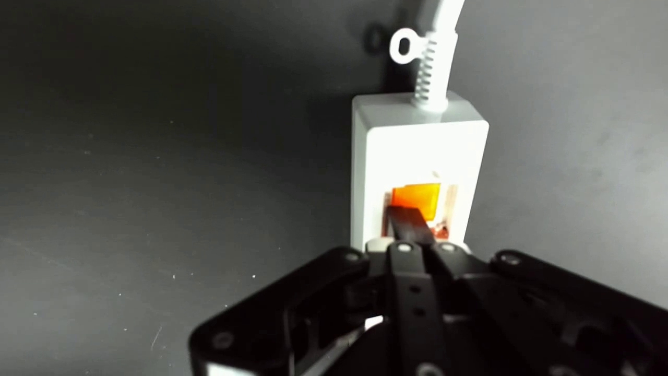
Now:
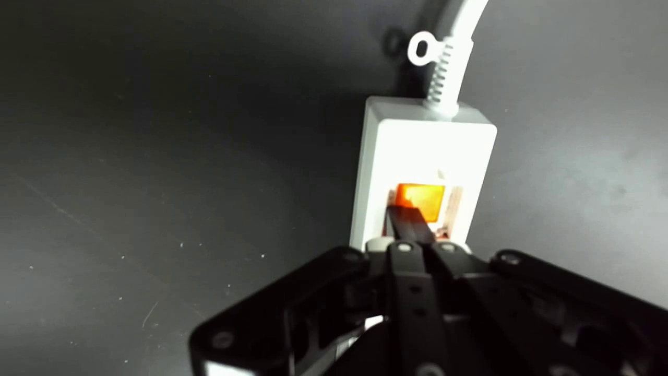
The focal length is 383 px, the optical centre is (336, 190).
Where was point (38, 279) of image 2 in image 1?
[44, 323]
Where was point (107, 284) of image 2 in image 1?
[110, 319]
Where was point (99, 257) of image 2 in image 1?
[97, 297]
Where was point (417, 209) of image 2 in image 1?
moved
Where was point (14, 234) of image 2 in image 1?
[12, 288]
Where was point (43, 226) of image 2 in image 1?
[37, 277]
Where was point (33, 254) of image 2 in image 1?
[34, 302]
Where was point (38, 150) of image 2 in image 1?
[17, 211]
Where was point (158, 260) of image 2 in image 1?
[155, 293]
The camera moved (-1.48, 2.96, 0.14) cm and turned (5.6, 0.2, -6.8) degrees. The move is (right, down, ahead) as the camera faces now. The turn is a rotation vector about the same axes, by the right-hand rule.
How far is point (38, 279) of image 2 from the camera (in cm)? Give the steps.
Match in image 1: (44, 323)
Lens distortion: small
With the camera's turn undone = (44, 323) rotated by (-5.6, -0.2, 6.8) degrees = (15, 329)
Parallax in y = 329 - 279 = 50 px
Pixels from centre = 329 - 190 = 139 px
Depth = (focal length * move down - pixels from centre * move ahead) / parallax = (383 * 2.96 - 139 * 0.14) / 50 = (1133.68 - 19.46) / 50 = 1114.22 / 50 = 22.3 cm
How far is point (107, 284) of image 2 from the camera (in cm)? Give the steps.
Match in image 1: (110, 319)
Lens distortion: small
With the camera's turn undone = (110, 319) rotated by (-5.6, -0.2, 6.8) degrees = (84, 333)
Parallax in y = 333 - 284 = 49 px
Pixels from centre = 333 - 190 = 143 px
Depth = (focal length * move down - pixels from centre * move ahead) / parallax = (383 * 2.96 - 143 * 0.14) / 49 = (1133.68 - 20.02) / 49 = 1113.66 / 49 = 22.7 cm
